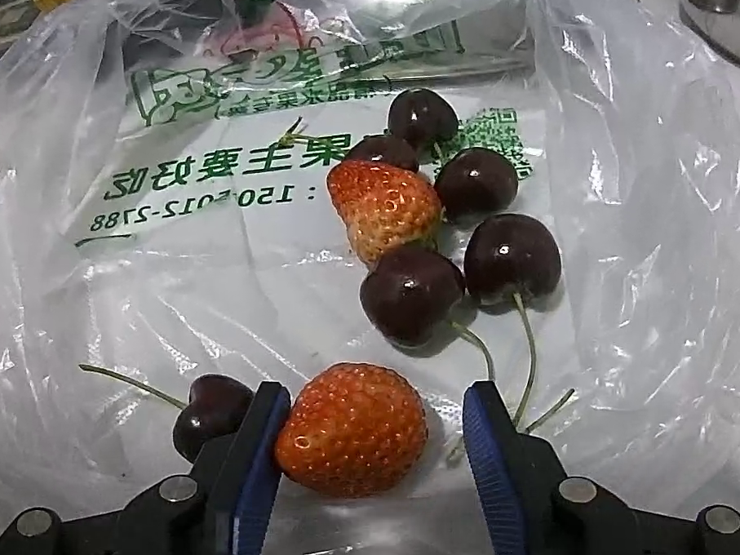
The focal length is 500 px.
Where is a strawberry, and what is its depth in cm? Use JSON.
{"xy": [352, 433], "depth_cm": 10.0}
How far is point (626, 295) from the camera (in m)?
0.125
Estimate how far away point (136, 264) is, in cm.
18.5
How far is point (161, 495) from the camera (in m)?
0.073
